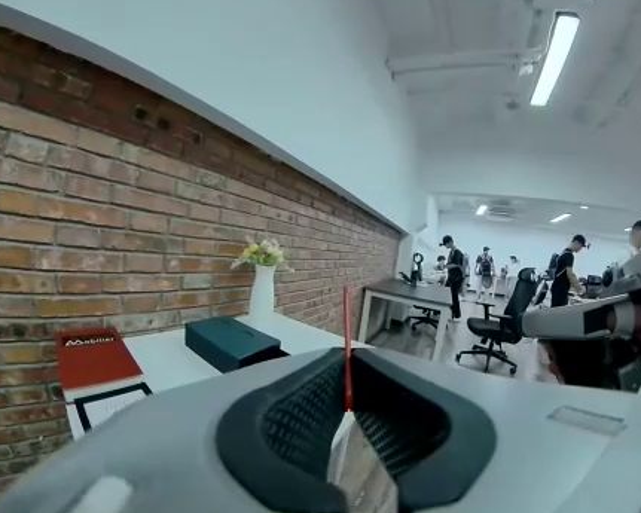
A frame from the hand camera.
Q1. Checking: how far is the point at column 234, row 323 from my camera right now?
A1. around 0.67 m

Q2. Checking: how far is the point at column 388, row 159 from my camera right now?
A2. around 1.86 m

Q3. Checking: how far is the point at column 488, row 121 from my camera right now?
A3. around 2.44 m

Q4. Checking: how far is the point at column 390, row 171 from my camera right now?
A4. around 1.93 m

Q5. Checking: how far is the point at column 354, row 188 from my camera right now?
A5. around 1.35 m

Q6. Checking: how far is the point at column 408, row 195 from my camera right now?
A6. around 2.74 m

